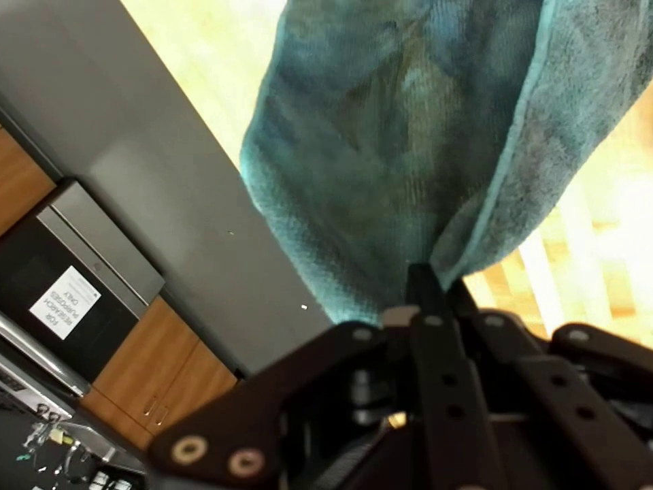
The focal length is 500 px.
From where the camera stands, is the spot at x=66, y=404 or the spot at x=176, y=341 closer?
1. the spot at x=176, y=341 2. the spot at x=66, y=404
2
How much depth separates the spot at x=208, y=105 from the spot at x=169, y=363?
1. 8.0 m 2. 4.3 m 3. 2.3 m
3
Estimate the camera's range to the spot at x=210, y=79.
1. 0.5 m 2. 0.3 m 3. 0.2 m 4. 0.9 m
1
